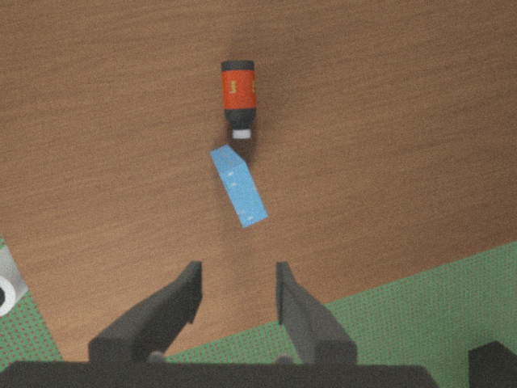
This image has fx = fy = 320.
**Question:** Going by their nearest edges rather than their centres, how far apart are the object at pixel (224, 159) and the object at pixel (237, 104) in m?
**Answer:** 0.016m

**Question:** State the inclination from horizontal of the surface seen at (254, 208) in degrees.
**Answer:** 0°

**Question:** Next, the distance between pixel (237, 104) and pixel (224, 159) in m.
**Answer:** 0.110m

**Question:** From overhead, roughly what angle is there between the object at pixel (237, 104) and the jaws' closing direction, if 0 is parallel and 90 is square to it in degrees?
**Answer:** 87°

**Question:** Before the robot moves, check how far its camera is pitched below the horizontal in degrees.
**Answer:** 71°

